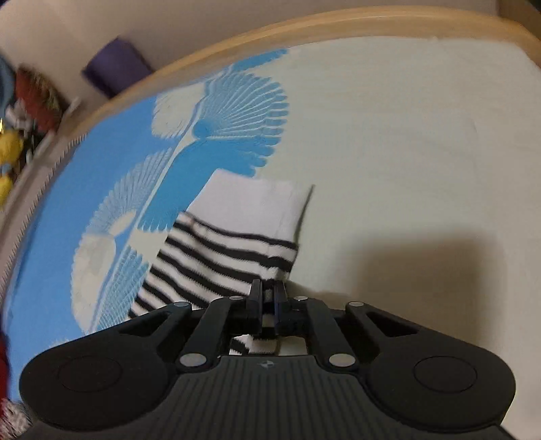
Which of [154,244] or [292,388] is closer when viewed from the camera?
[292,388]

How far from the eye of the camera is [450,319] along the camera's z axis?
0.111 metres

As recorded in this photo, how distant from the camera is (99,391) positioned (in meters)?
0.037

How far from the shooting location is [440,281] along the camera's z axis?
124 millimetres

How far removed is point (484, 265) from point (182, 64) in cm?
60.5

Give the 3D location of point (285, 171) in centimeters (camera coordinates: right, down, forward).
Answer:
(1.4, -4.9, 21.6)

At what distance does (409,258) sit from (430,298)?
0.029m

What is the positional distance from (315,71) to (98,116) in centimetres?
76.2

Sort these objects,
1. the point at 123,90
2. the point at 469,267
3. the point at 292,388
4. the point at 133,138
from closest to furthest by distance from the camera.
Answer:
the point at 292,388, the point at 469,267, the point at 133,138, the point at 123,90

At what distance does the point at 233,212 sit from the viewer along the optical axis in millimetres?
215

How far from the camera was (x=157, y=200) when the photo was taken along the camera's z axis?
277 millimetres

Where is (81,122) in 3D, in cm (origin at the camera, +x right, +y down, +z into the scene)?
(-80.1, -44.8, 78.7)

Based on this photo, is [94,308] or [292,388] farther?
[94,308]

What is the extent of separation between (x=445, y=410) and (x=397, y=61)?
0.346 metres

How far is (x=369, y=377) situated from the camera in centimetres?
4.9

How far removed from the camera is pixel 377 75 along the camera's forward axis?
0.236m

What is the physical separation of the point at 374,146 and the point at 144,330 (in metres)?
0.203

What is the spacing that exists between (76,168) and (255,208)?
26.65 inches

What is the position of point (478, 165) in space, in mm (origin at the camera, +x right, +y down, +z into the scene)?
(163, -48, 143)

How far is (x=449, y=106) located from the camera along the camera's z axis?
178 millimetres

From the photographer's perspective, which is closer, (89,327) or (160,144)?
(89,327)

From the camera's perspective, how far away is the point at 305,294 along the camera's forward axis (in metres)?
0.156

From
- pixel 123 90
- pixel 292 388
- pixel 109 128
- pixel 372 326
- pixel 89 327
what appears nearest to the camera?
pixel 292 388
